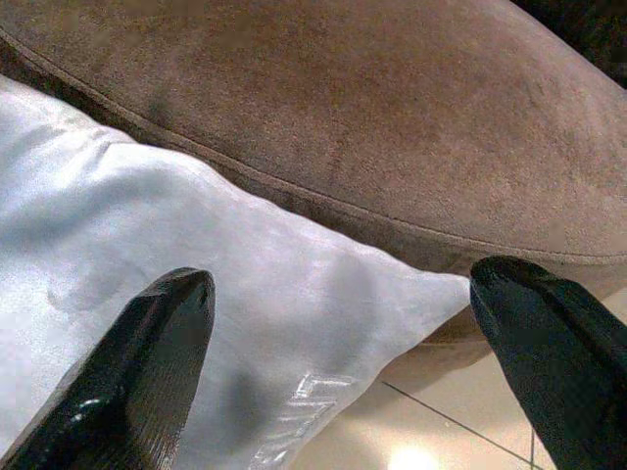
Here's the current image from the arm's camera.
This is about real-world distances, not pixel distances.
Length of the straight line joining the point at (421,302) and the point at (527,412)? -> 9.5cm
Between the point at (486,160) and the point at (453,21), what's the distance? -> 13.4cm
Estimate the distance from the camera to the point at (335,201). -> 22.6cm
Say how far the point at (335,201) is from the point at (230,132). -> 7.1cm
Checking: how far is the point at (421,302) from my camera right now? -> 17.8cm
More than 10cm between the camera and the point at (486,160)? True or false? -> True
